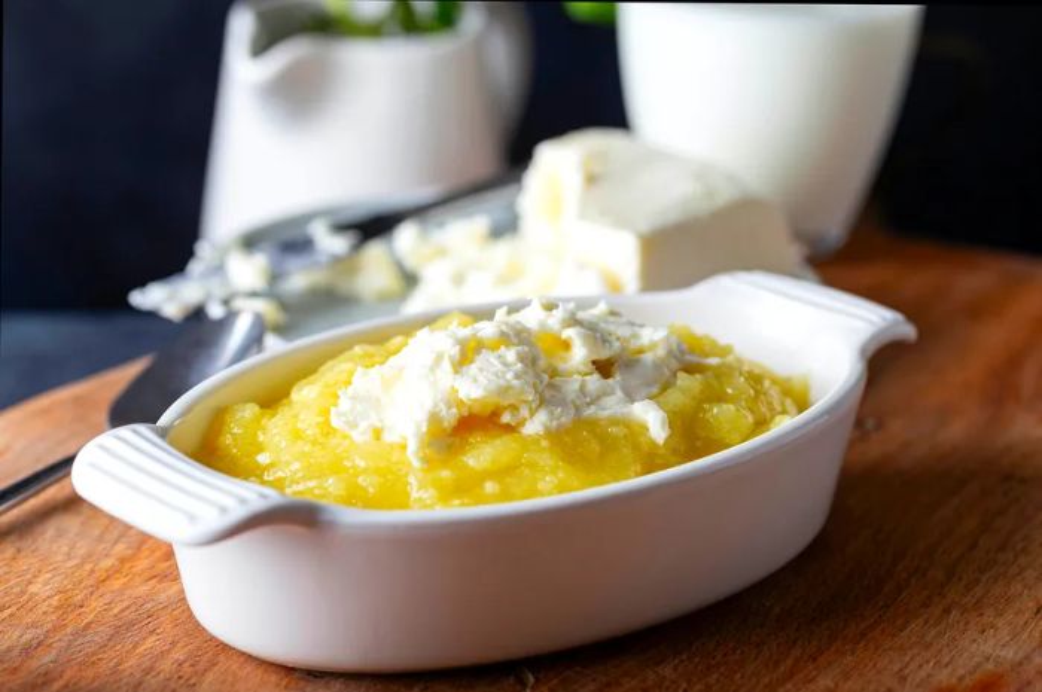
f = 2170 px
Operator: dist the white ceramic baking dish at pixel (496, 546) to the dish handle at pixel (174, 488) (millimetres)?
Robot: 66 mm
Operator: Let me know the depth of the white cream topping at pixel (515, 375). In millimetres, please.
Robot: 469 mm
Operator: How far does the camera sit from the white ceramic baking dish at pixel (496, 546) (millimetres)?
Robot: 441 mm
Operator: Sanity check: how long is the white cream topping at pixel (515, 375) really (millimetres)?
Robot: 82 mm
Operator: What is the depth value of the dish handle at pixel (174, 488) (millimetres)?
Robot: 432 mm
